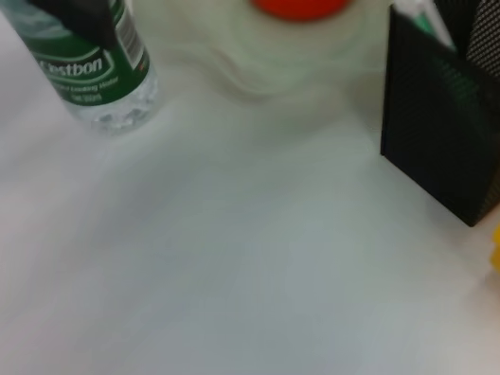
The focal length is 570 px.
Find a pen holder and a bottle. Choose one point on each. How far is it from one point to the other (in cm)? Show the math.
Pen holder: pixel (468, 134), depth: about 26.1 cm
Bottle: pixel (89, 51), depth: about 30.5 cm
Offset across the image: about 19.4 cm
Depth offset = 30.5 - 26.1 = 4.4 cm
Distance = sqrt(offset across the image^2 + depth offset^2) = sqrt(19.4^2 + 4.4^2) = 19.9 cm
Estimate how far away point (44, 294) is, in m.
0.312
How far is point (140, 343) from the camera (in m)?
0.296
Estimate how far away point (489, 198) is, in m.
0.288
